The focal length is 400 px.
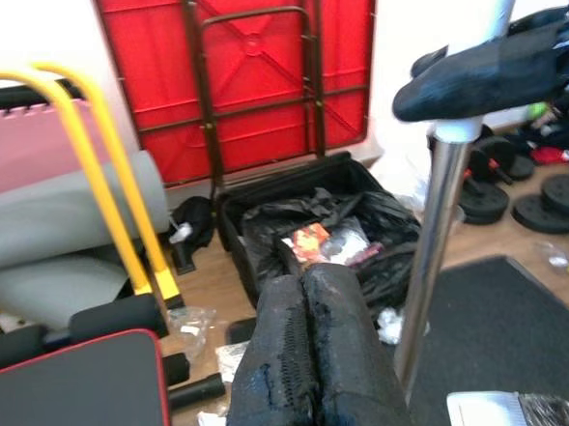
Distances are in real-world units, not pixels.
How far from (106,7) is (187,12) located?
208 millimetres

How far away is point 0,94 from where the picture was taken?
42.29 inches

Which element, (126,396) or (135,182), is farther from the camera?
(135,182)

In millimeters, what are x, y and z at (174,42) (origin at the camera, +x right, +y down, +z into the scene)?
(-317, -491, 1133)

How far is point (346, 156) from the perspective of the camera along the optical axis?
1226 millimetres

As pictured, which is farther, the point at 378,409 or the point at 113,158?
the point at 113,158

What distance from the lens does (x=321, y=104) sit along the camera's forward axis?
4.345 feet

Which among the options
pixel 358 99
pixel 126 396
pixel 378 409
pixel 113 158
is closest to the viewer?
pixel 378 409

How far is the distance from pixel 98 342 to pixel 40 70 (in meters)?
0.64

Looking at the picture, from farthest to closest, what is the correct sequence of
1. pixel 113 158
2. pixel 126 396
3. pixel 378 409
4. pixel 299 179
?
pixel 299 179 > pixel 113 158 > pixel 126 396 > pixel 378 409

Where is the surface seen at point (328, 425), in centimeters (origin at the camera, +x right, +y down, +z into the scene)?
(0.7, 3.4, 6.3)

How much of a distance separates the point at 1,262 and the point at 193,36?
771 mm

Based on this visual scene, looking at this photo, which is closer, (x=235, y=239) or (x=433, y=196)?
(x=433, y=196)

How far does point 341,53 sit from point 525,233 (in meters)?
0.87

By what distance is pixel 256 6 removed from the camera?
1159mm

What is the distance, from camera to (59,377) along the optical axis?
0.51m

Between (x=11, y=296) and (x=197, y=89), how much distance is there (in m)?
0.75

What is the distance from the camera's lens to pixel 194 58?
1119 millimetres

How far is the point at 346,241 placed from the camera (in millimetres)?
1136

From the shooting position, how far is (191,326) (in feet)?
3.51

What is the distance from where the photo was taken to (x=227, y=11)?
1.14 metres

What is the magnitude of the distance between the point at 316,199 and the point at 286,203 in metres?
0.09

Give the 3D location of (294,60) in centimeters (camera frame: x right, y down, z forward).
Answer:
(3.3, -49.4, 127.4)
